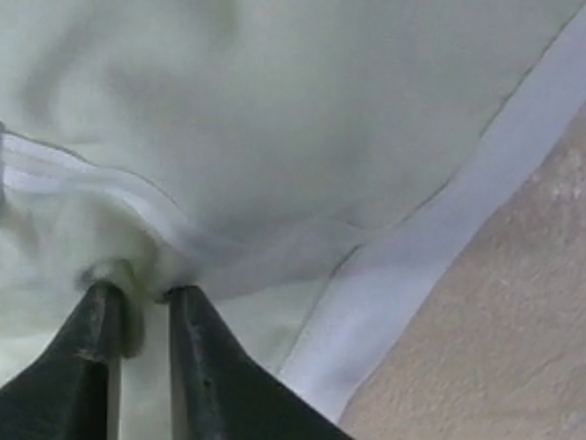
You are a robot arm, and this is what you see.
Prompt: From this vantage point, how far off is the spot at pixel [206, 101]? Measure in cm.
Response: about 12.1 centimeters

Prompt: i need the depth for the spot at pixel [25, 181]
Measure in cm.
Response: about 12.8 centimeters

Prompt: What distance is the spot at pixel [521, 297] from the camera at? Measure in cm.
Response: about 15.7 centimeters

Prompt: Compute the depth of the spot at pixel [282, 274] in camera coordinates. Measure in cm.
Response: about 14.7 centimeters

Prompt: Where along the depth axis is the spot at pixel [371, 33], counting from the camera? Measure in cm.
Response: about 11.8 centimeters

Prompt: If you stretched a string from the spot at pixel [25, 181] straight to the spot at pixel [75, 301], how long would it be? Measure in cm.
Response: about 2.3 centimeters

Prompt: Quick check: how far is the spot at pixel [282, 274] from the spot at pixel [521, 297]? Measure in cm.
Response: about 4.1 centimeters

